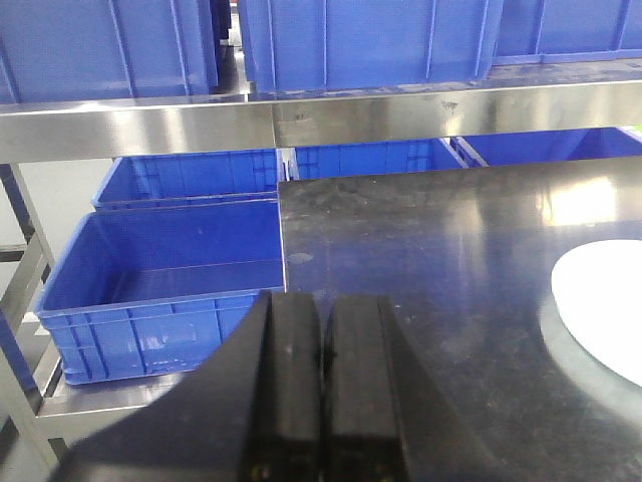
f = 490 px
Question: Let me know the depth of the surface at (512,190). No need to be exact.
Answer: 57 centimeters

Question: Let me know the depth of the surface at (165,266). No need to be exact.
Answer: 114 centimeters

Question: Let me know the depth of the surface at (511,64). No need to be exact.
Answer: 72 centimeters

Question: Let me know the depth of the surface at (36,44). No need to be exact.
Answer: 56 centimeters

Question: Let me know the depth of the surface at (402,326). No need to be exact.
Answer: 39 centimeters

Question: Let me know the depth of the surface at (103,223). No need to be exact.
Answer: 106 centimeters

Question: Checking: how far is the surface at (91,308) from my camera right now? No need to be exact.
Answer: 79 centimeters

